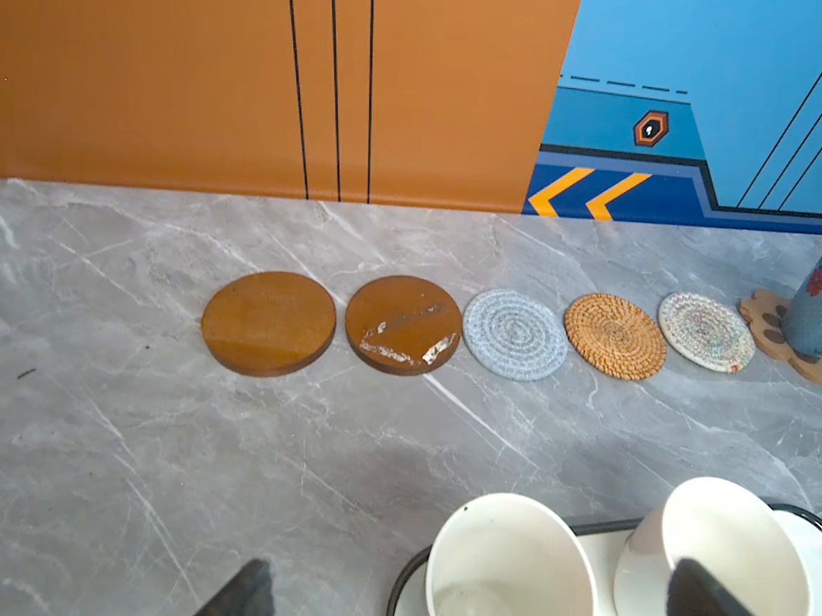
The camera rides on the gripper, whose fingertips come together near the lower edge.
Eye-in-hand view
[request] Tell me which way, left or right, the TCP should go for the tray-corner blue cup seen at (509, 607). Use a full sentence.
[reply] Compared with the jaws, the tray-corner blue cup seen at (509, 607) is off to the right.
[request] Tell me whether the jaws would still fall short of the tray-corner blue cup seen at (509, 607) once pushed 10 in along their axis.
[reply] No
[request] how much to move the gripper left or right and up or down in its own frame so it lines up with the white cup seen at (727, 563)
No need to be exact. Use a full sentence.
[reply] To center the white cup seen at (727, 563) on the tool axis, the gripper moves 6 in to the right and 7 in down.
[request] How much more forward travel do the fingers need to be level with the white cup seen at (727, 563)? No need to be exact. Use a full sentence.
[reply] The white cup seen at (727, 563) lies ahead of the gripper tips, along the gripper axis, by 5 in.
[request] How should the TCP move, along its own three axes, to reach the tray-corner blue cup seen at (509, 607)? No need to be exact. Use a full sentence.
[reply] The TCP reaches the tray-corner blue cup seen at (509, 607) after a tool-frame translation of 1 in to the right, 8 in down and 5 in forward.
